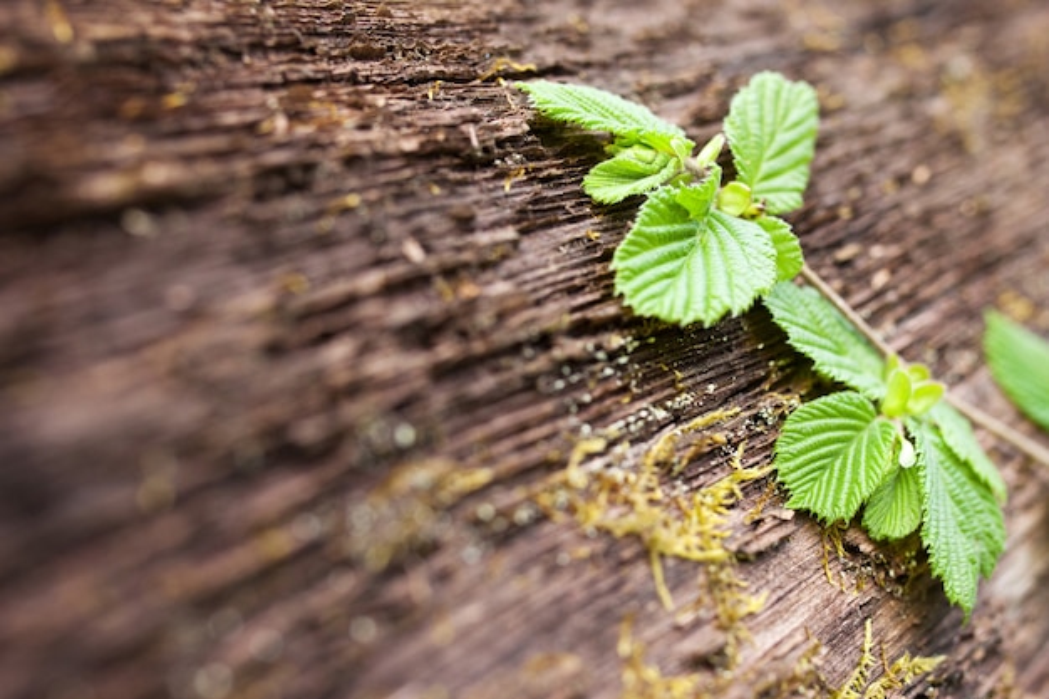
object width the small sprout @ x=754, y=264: 5.1 centimeters
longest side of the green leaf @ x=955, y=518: 3.1 centimeters
